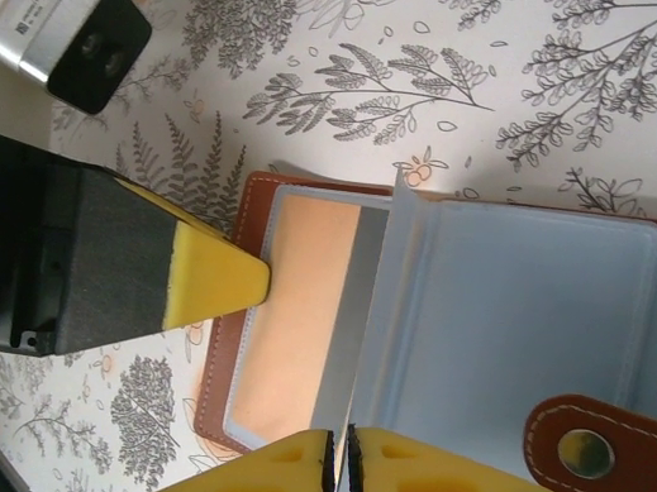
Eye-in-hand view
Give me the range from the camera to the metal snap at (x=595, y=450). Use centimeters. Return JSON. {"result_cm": 9.7}
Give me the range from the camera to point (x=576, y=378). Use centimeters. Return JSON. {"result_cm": 11.3}
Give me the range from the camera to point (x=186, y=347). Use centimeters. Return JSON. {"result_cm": 22.2}
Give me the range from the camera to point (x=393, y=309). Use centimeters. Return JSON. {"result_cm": 14.6}
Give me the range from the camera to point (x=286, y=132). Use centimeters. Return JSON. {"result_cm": 19.9}
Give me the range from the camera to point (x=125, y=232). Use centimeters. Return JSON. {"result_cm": 15.5}
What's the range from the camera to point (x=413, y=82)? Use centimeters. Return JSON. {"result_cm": 16.4}
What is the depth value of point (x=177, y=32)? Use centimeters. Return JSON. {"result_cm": 26.0}
